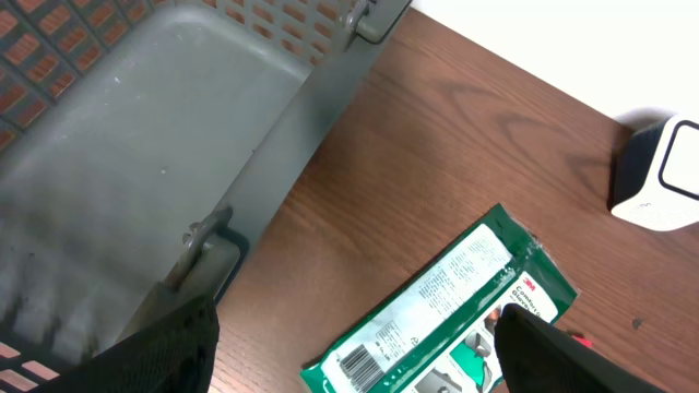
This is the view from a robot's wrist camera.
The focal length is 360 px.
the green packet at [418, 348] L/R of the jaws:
right
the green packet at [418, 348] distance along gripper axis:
18.2 centimeters
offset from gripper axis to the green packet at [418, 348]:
right: 6.7 centimeters, down: 22.2 centimeters
